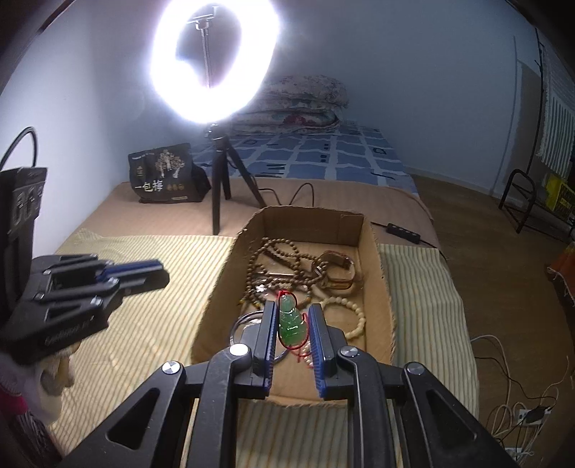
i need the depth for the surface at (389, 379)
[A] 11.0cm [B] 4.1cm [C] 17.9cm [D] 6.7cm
[D] 6.7cm
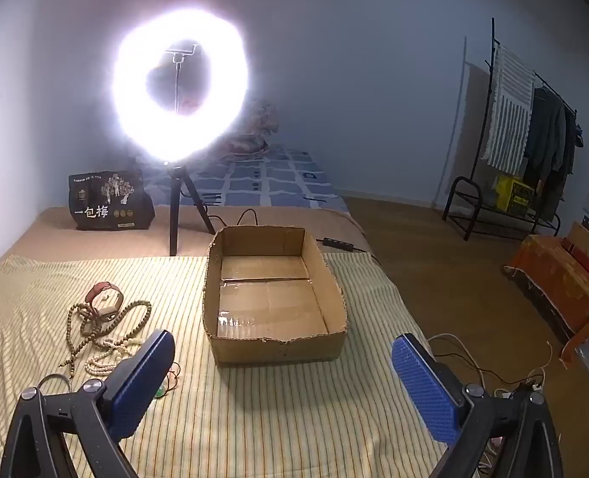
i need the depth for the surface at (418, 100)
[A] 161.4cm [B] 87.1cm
[A] 161.4cm
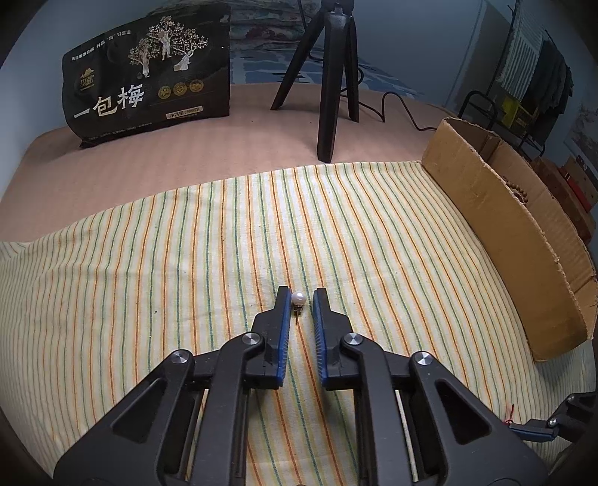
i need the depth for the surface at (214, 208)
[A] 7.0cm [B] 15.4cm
[B] 15.4cm
